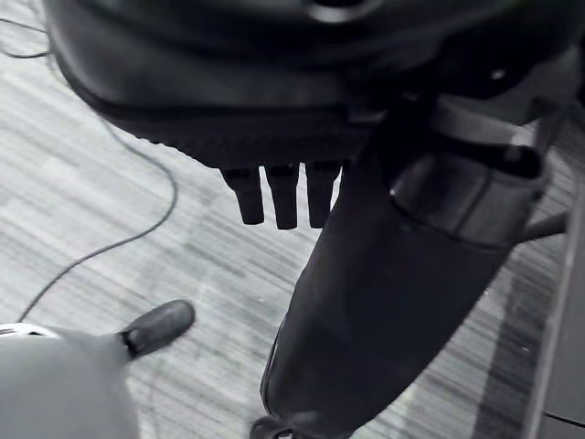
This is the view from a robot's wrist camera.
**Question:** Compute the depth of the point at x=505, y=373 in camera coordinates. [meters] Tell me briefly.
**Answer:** In this image, the depth of the point at x=505, y=373 is roughly 0.627 meters.

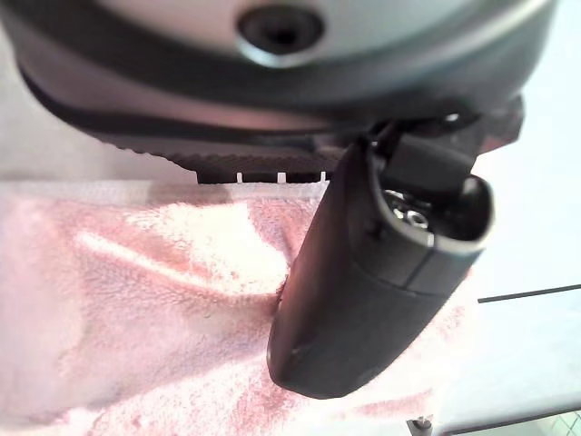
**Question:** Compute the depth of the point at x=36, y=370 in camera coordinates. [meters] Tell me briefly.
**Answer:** In this image, the depth of the point at x=36, y=370 is roughly 0.125 meters.

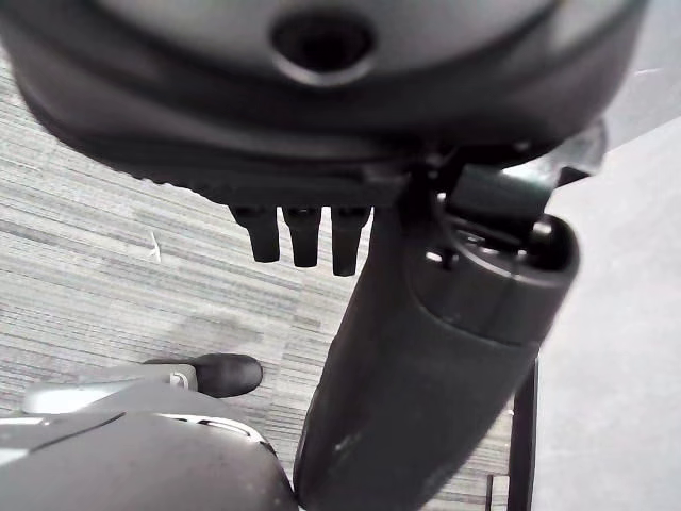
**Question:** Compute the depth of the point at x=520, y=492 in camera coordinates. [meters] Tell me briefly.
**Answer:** In this image, the depth of the point at x=520, y=492 is roughly 0.682 meters.

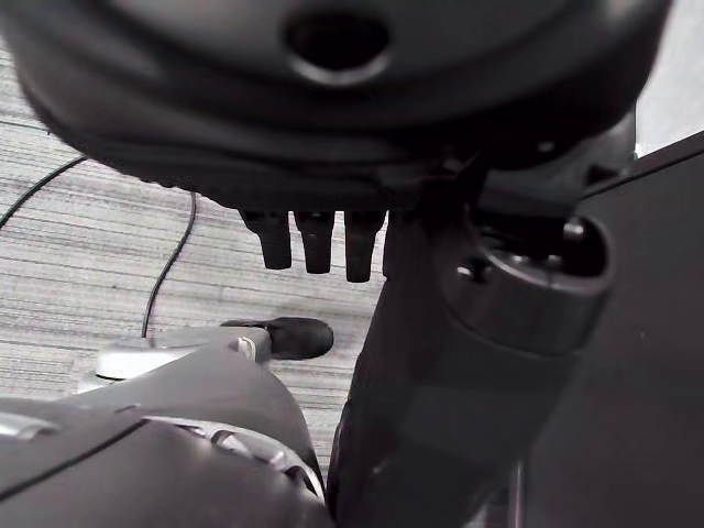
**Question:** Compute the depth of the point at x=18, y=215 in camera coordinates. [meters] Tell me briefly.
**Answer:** In this image, the depth of the point at x=18, y=215 is roughly 0.510 meters.

